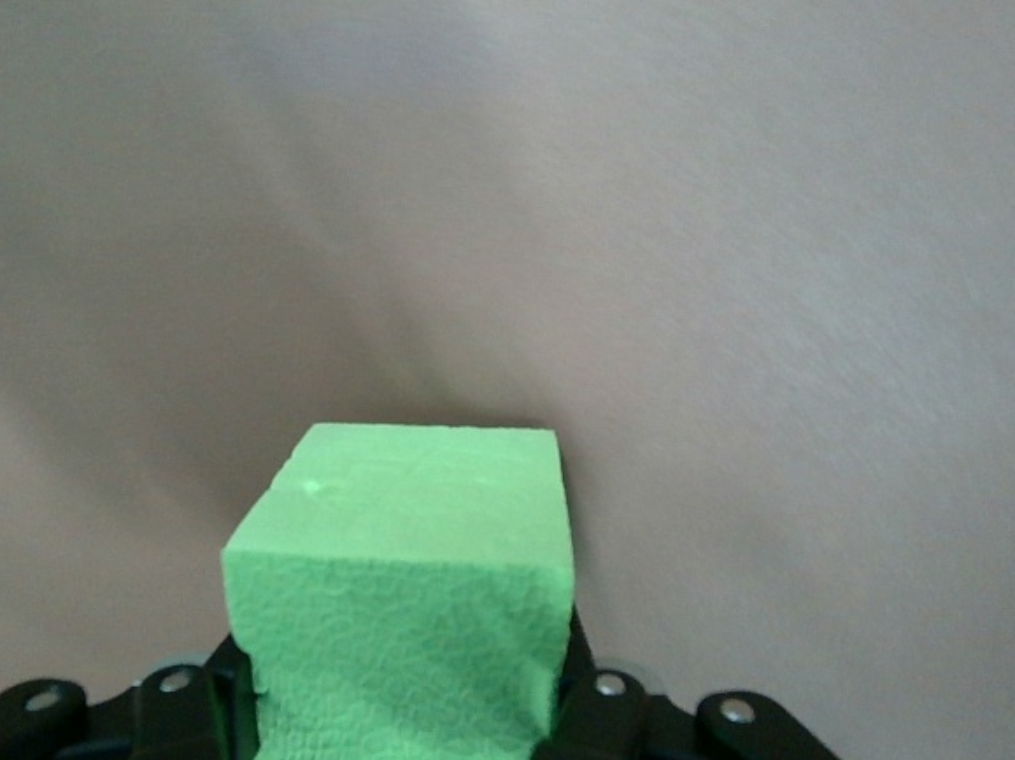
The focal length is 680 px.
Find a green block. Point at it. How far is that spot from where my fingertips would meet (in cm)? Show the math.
Where the fingertips would meet: pixel (416, 642), depth ≈ 16.4 cm
Green block: pixel (402, 571), depth ≈ 11.2 cm
Ahead = object depth - fingertip depth = 11.2 - 16.4 = -5.2 cm
Right of the fingertips ≈ 0.1 cm
Down from the fingertips ≈ -3.2 cm
Distance = √(ahead² + right² + down²) = √((-5.2)² + 0.1² + (-3.2)²) = 6.1 cm
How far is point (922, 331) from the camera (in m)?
0.151
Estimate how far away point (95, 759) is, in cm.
10.3
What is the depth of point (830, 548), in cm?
16.5
